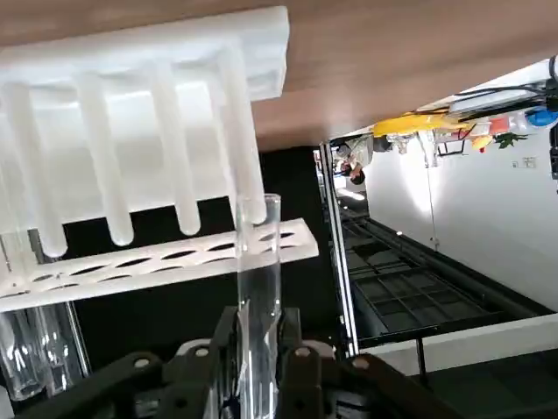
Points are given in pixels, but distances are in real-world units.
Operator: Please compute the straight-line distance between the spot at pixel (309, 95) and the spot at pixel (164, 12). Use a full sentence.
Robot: The distance separating the spot at pixel (309, 95) and the spot at pixel (164, 12) is roughly 8.1 inches.
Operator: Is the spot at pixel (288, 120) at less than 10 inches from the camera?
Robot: Nope.
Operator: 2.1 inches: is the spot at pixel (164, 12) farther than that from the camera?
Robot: Yep.
